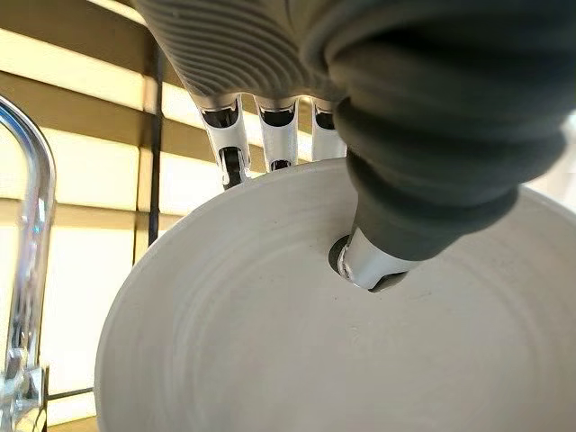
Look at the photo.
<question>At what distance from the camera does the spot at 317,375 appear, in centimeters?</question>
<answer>Maybe 14.1 centimeters.</answer>
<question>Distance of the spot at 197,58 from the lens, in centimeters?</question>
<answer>Looks like 8.1 centimeters.</answer>
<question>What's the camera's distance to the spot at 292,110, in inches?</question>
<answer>Its depth is about 4.5 inches.</answer>
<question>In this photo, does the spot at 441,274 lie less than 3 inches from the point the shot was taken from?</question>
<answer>nope</answer>
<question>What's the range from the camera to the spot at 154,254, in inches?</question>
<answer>Looks like 4.7 inches.</answer>
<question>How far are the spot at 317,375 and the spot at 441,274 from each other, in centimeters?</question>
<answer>I get 7.7 centimeters.</answer>
